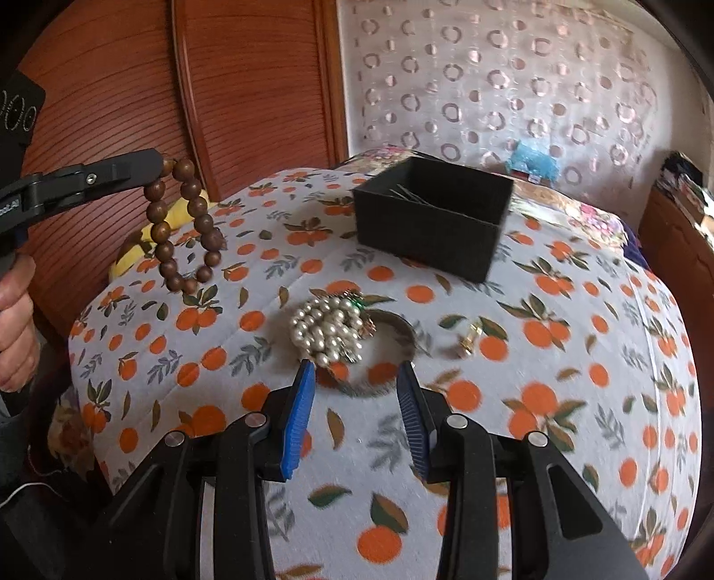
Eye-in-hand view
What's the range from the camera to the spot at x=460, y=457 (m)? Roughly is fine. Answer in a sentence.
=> From the lens, the spot at x=460, y=457 is about 0.06 metres away.
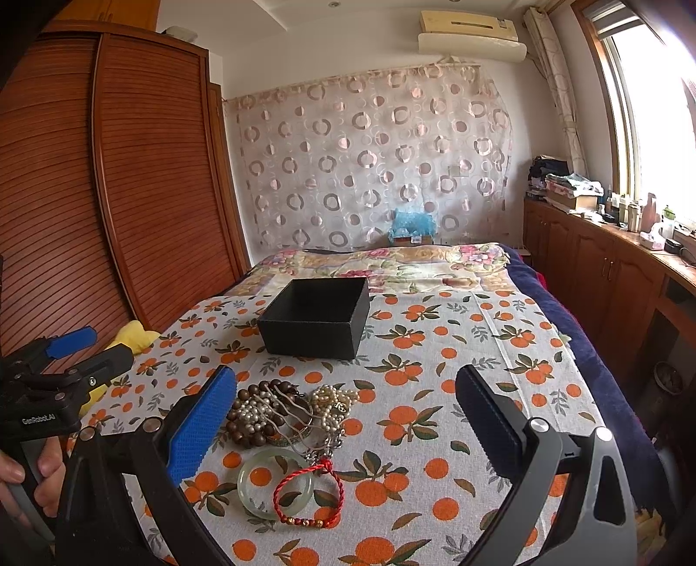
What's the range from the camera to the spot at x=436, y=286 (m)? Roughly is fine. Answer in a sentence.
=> From the lens, the spot at x=436, y=286 is about 1.09 metres away.
